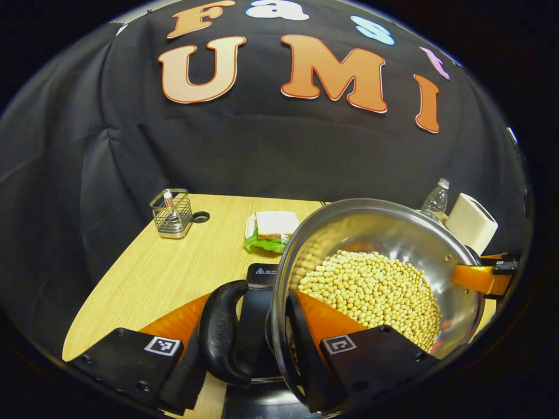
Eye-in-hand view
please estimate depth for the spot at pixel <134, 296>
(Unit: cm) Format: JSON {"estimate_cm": 23.2}
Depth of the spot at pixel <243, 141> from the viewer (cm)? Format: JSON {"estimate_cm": 56.2}
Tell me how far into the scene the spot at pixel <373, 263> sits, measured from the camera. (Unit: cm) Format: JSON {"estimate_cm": 20.2}
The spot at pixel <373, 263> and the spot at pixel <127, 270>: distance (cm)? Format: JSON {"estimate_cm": 45.2}
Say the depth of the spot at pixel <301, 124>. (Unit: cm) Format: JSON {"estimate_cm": 53.4}
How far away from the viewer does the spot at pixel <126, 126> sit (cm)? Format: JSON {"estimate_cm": 44.7}
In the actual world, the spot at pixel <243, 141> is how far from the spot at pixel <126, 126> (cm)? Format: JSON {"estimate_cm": 46.3}
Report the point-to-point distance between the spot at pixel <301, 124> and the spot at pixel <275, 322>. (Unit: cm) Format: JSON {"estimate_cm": 58.7}
